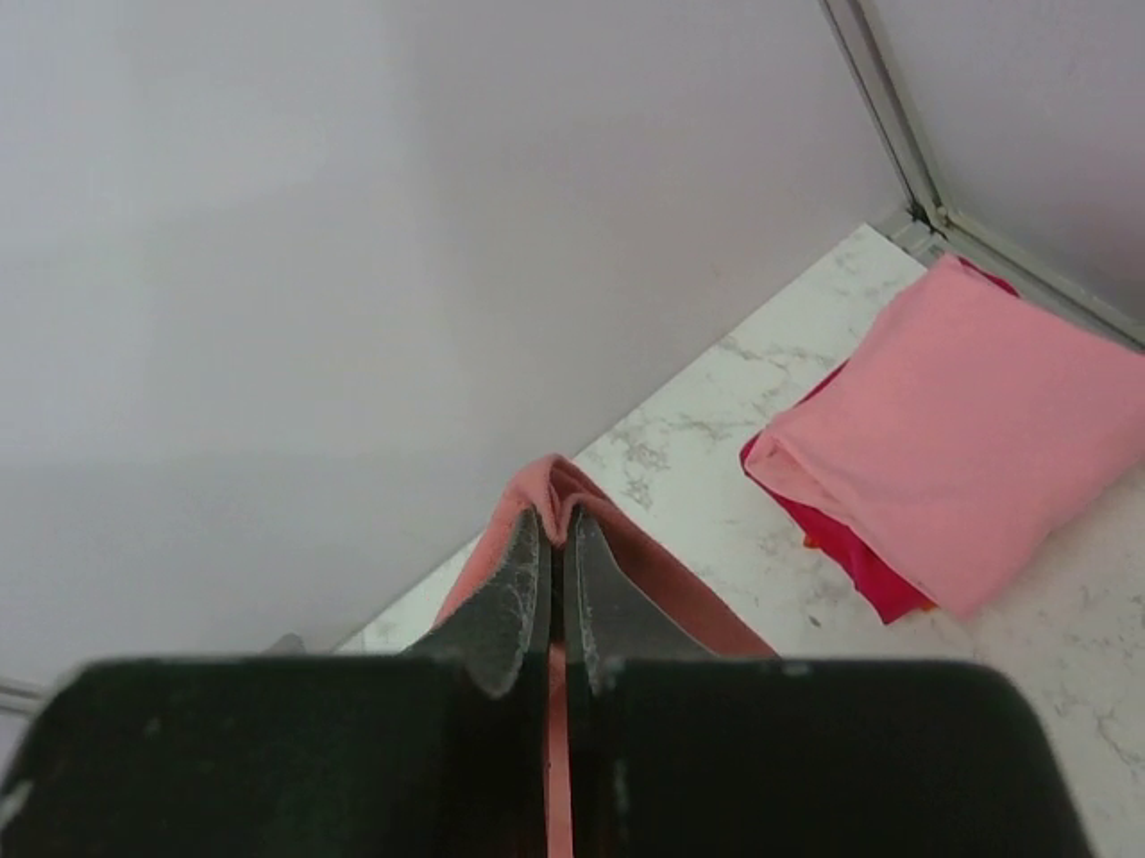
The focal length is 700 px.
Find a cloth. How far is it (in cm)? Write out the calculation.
Position in the image: (979, 415)
Opposite edges: (860, 536), (1072, 325)
Size in the image = √((1072 − 860)² + (536 − 325)²) = 299 px
True size ≈ 21.0 cm
Depth = focal length × true size / size in the image = 700 × 21.0 / 299 = 49.2 cm
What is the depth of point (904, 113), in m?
0.66
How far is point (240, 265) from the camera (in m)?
0.61
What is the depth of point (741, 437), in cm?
72.5
